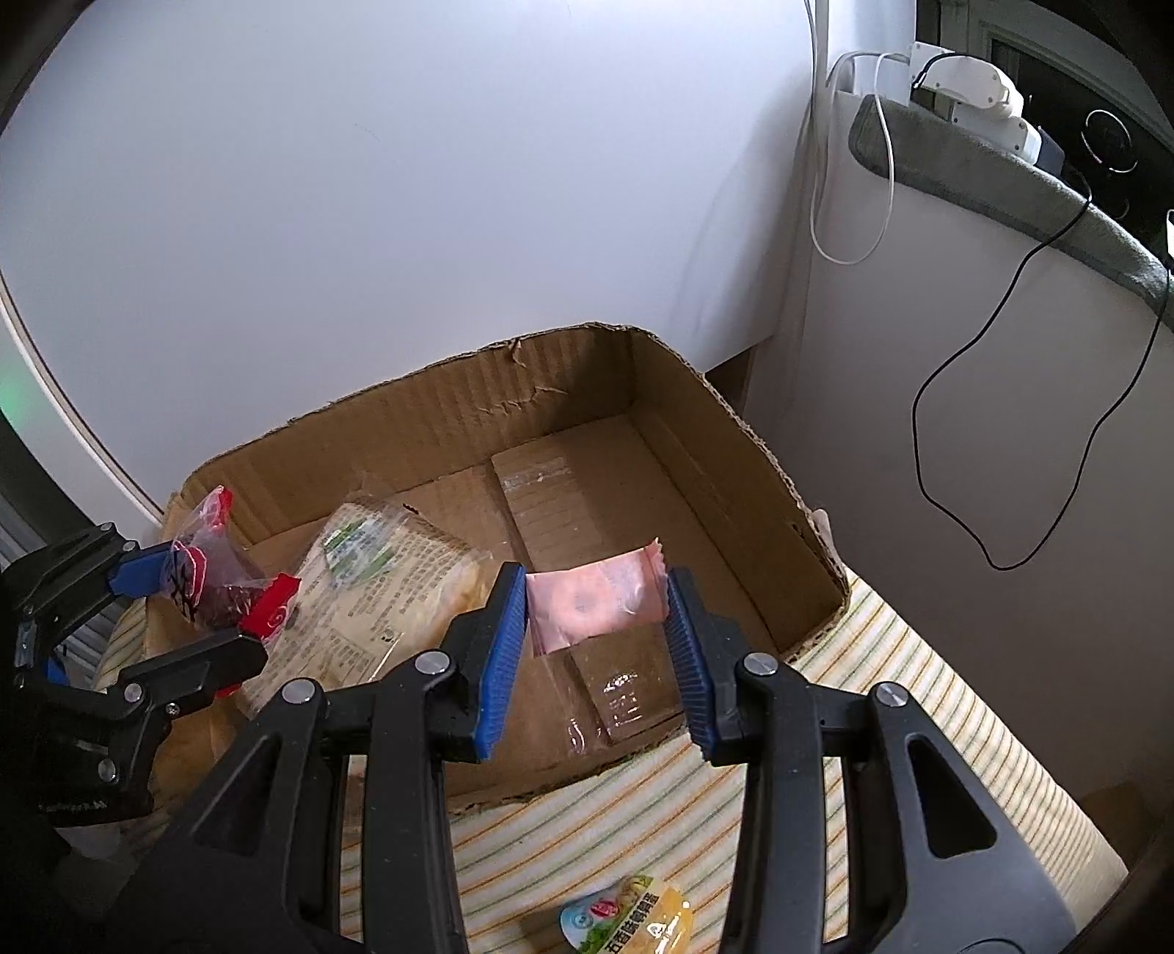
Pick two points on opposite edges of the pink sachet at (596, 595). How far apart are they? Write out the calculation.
Actual size ≈ 1.9 cm
Edge pixels: (588, 564), (606, 632)
Size in pixels = sqrt((606 - 588)^2 + (632 - 564)^2) = 70 px
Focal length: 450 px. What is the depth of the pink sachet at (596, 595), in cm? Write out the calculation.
Depth = focal length * actual size / size in pixels = 450 * 1.9 / 70 = 12.2 cm
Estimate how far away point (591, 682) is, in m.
0.156
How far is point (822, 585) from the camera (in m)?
0.124
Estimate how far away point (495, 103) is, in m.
0.185
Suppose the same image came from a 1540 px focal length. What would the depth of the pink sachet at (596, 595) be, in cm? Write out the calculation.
Depth = focal length * actual size / size in pixels = 1540 * 1.9 / 70 = 41.8 cm
